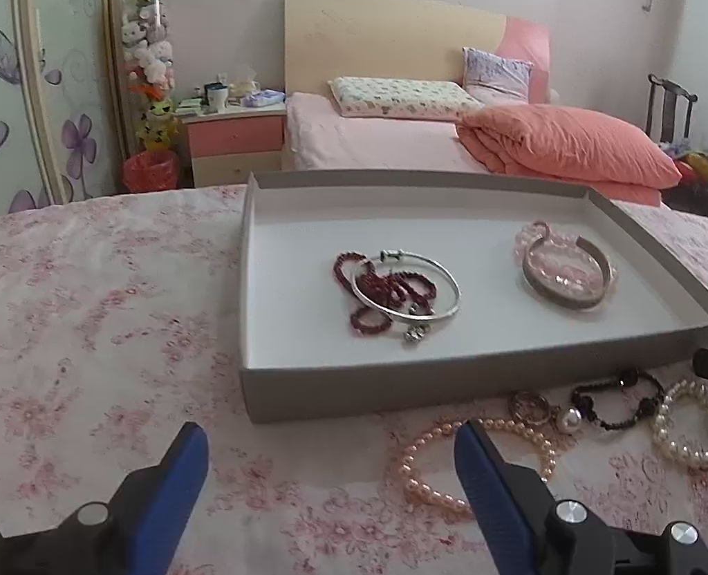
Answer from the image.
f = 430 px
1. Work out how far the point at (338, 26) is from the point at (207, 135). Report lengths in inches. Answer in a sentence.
The actual distance between the point at (338, 26) and the point at (207, 135) is close to 33.6 inches.
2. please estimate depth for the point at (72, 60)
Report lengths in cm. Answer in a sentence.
In this image, the depth of the point at (72, 60) is roughly 127.9 centimetres.
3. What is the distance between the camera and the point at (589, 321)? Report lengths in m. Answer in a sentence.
From where the picture was taken, the point at (589, 321) is about 0.250 metres away.
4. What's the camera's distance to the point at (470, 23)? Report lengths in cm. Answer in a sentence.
The z-distance from the camera to the point at (470, 23) is 191.0 centimetres.
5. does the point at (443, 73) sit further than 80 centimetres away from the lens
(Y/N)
Y
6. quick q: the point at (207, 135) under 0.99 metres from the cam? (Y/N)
N
